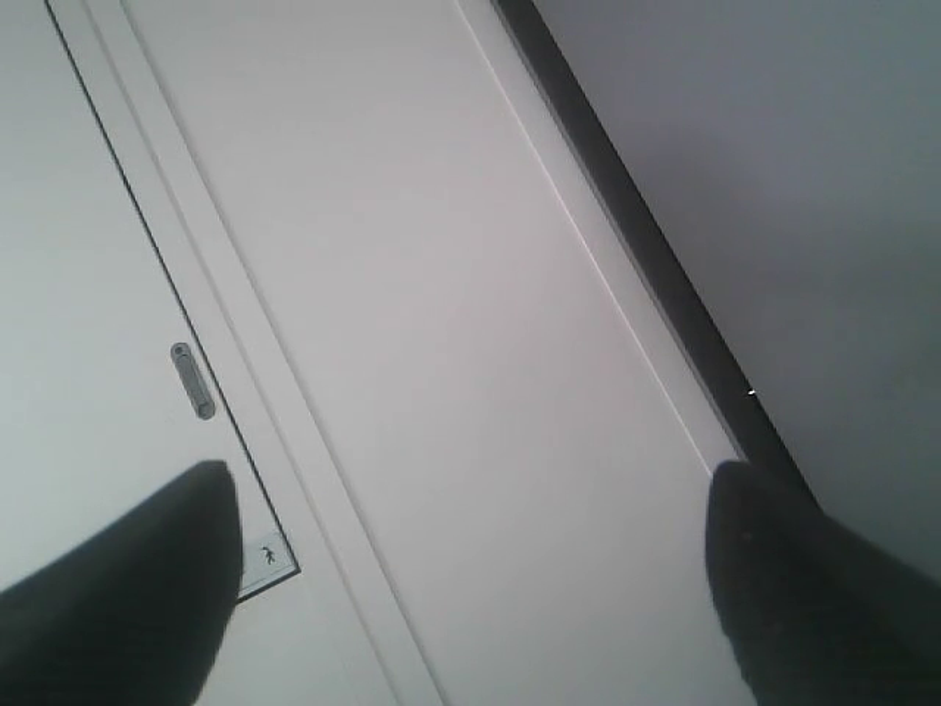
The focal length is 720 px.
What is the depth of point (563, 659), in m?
1.139
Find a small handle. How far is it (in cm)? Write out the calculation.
Location: (193, 380)
Edge pixels: (176, 343), (210, 418)
Size in pixels = sqrt((210 - 176)**2 + (418 - 343)**2) = 82 px
True size ~ 14.6 cm
Distance from the camera = focal length * true size / size in pixels = 720 * 14.6 / 82 = 128.2 cm
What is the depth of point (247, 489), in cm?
121.2
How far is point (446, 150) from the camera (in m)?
1.319
